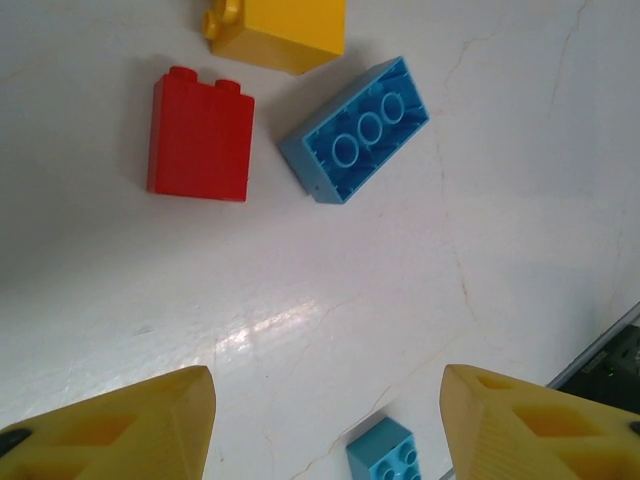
Question: Does moving the red brick at (x=199, y=138) rightward, as the camera sees it, eat into the gap between it and the blue brick at (x=354, y=130)?
Answer: yes

Question: If the red brick at (x=199, y=138) were spun around to face directly away from the blue brick at (x=354, y=130), which side of the picture would it be facing, right or left?
Answer: left

